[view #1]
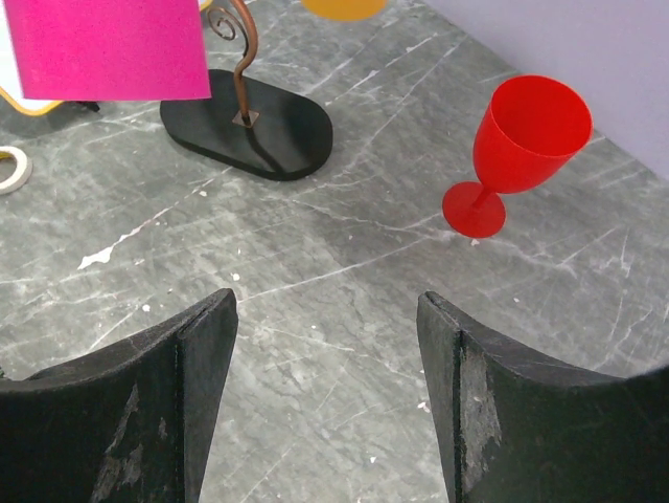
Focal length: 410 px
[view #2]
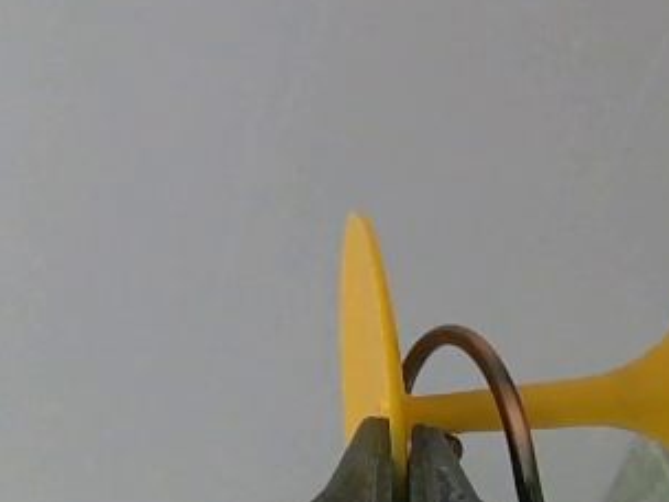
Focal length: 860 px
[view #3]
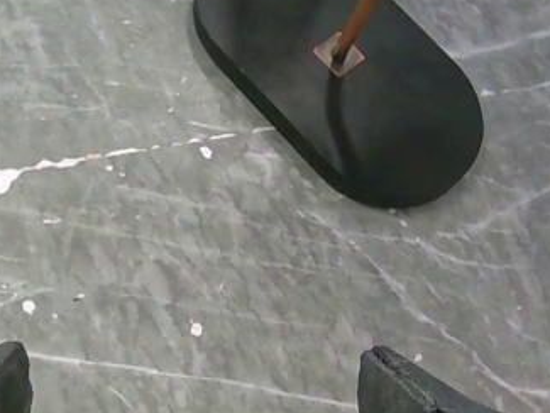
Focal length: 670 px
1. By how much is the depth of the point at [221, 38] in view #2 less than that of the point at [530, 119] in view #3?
3.5 inches
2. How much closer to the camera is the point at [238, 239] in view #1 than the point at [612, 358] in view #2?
3.5 inches
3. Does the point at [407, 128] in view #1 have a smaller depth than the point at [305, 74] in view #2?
No
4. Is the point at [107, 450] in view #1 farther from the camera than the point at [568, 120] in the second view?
No
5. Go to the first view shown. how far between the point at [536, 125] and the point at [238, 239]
Around 12.6 inches
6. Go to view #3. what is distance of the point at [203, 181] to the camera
Around 16.1 inches
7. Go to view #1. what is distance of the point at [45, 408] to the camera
Around 2.0 inches
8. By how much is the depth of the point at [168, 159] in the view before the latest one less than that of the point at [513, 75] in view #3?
3.2 inches
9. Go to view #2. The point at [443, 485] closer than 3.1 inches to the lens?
No
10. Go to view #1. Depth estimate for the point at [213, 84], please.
Around 20.4 inches
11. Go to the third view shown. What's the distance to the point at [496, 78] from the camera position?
Around 19.0 inches
